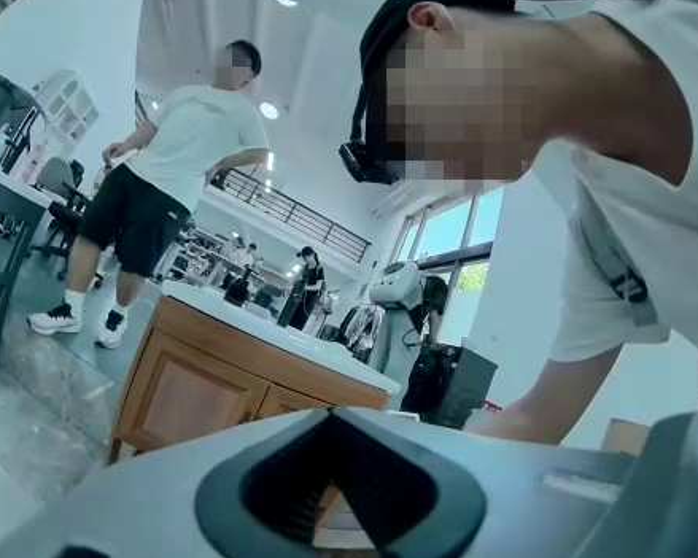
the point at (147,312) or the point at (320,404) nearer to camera The point at (320,404)
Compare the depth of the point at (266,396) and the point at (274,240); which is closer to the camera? The point at (266,396)
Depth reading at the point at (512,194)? 3.179m
